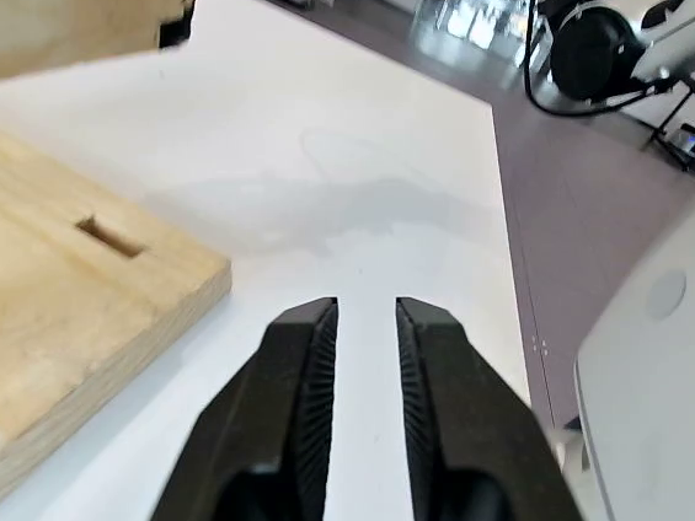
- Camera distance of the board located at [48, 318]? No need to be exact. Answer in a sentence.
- In this image, the depth of the board located at [48, 318] is roughly 0.15 m.
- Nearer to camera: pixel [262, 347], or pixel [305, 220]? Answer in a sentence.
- Of the two, pixel [262, 347] and pixel [305, 220], the one nearest the camera is pixel [262, 347].
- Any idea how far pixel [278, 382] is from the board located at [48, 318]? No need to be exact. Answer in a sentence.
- Measured in 3D, the distance from pixel [278, 382] to the board located at [48, 318] is 0.14 m.
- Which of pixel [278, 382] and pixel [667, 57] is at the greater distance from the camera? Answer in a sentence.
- Looking at pixel [278, 382] and pixel [667, 57], the one further back is pixel [667, 57].
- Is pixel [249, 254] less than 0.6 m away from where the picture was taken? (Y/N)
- Y
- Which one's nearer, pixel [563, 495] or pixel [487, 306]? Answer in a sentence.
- Of pixel [563, 495] and pixel [487, 306], nearest the camera position is pixel [563, 495].
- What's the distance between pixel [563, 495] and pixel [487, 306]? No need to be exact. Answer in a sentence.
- The segment joining pixel [563, 495] and pixel [487, 306] has a length of 0.25 m.
